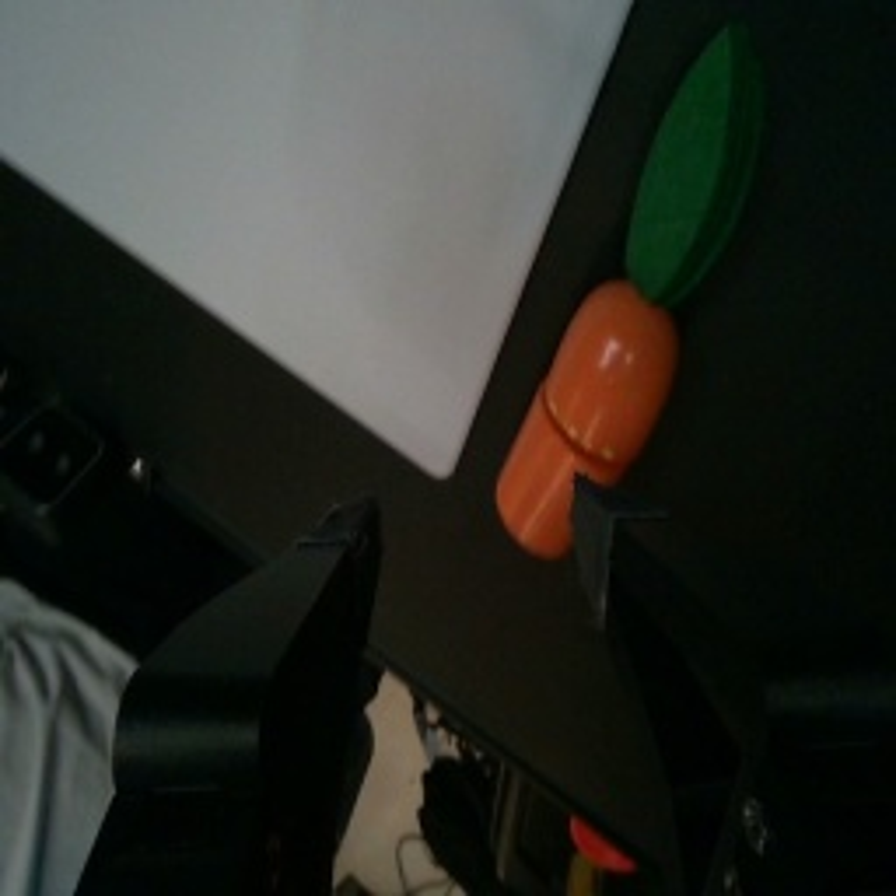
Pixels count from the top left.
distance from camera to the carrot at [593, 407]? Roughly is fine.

17 centimetres.

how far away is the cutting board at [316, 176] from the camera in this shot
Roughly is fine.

20 centimetres.

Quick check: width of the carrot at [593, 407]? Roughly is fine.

3 centimetres.

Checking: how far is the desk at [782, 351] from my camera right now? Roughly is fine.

16 centimetres.

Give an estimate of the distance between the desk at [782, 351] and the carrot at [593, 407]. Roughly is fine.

6 centimetres.

